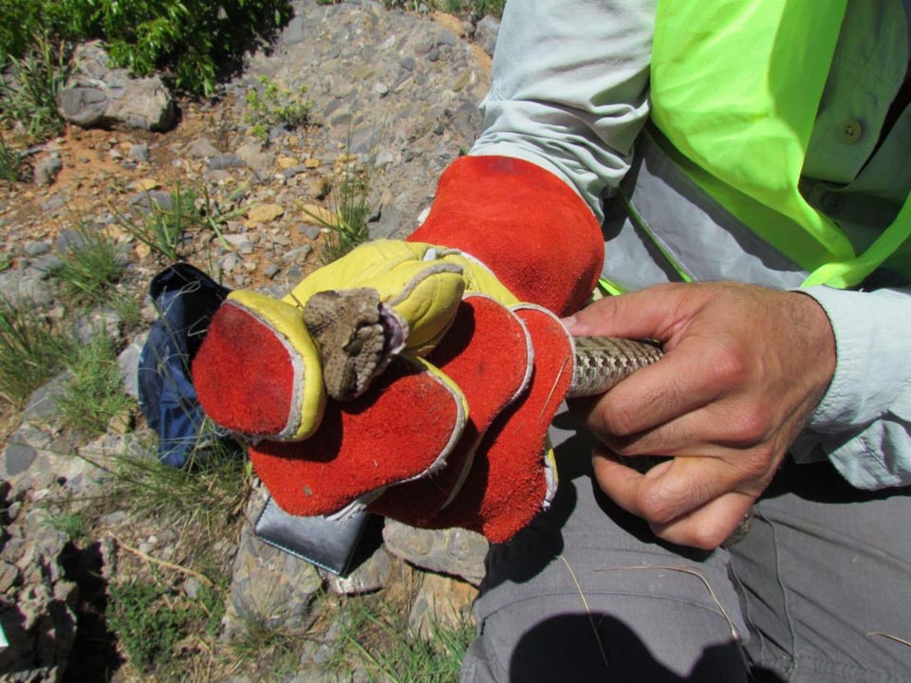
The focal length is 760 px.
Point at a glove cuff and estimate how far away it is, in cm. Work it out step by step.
Pixel: (518, 229)
Opposite edges: (440, 177), (596, 278)
Apparent span = √((596 − 440)² + (278 − 177)²) = 186 px
Actual span ≈ 9.4 cm
Depth = focal length × actual span / apparent span = 760 × 9.4 / 186 = 38.4 cm
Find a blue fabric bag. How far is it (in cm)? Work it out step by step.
Pixel: (174, 363)
Opposite edges: (174, 466), (181, 263)
Apparent span = √((181 − 174)² + (466 − 263)²) = 203 px
Actual span ≈ 15.4 cm
Depth = focal length × actual span / apparent span = 760 × 15.4 / 203 = 57.7 cm
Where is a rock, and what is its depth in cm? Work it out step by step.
Pixel: (269, 585)
Opposite edges: (251, 496), (280, 631)
Apparent span = √((280 − 251)² + (631 − 496)²) = 138 px
Actual span ≈ 9.8 cm
Depth = focal length × actual span / apparent span = 760 × 9.8 / 138 = 54.0 cm
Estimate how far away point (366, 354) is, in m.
0.244
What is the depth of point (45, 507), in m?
0.562
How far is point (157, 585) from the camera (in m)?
0.545
